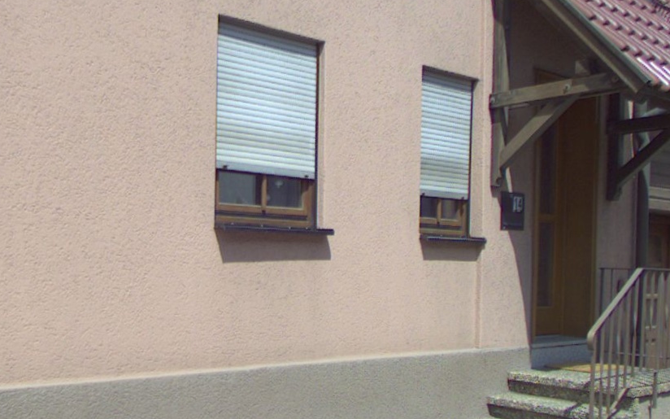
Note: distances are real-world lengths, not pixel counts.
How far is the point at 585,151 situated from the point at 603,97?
48 centimetres

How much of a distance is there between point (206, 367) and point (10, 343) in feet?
4.20

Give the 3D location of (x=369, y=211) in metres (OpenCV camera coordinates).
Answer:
(0.22, 0.02, 5.83)

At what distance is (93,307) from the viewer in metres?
4.18

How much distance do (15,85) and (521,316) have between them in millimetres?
4673

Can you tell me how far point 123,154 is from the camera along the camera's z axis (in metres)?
4.36

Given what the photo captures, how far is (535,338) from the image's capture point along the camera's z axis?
285 inches

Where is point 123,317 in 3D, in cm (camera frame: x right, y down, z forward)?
(-115, 57, 434)

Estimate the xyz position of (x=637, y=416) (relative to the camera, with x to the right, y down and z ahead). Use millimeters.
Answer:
(2105, 1439, 6302)

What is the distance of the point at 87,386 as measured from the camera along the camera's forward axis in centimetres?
406

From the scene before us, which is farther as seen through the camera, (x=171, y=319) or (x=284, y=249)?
(x=284, y=249)

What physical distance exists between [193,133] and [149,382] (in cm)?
142

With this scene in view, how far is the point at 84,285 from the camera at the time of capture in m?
4.14

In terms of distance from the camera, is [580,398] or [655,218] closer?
[580,398]

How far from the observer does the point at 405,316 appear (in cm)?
608

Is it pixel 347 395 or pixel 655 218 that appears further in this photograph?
pixel 655 218

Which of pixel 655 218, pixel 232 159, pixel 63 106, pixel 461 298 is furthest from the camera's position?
pixel 655 218

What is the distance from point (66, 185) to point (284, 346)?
1818mm

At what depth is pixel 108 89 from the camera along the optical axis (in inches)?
170

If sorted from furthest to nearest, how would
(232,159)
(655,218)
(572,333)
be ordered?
(655,218)
(572,333)
(232,159)

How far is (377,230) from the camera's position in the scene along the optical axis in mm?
5894

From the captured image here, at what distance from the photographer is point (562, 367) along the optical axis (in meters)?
7.17

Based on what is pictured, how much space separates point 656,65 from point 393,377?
9.09ft
